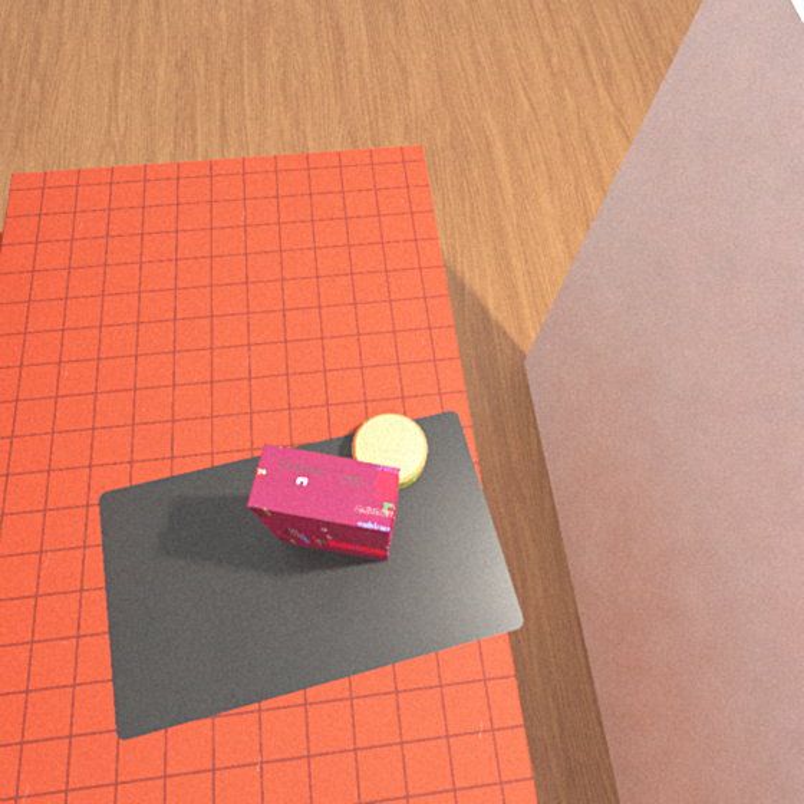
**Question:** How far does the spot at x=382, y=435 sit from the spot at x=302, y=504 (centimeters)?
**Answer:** 19.9

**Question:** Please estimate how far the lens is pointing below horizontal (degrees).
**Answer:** 68

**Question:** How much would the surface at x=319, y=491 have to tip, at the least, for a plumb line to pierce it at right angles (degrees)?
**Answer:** 0

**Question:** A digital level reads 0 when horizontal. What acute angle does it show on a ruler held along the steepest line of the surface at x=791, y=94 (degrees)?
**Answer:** 90

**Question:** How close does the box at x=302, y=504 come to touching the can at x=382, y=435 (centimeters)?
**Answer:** 2.2

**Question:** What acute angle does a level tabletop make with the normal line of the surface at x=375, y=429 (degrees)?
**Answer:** 89

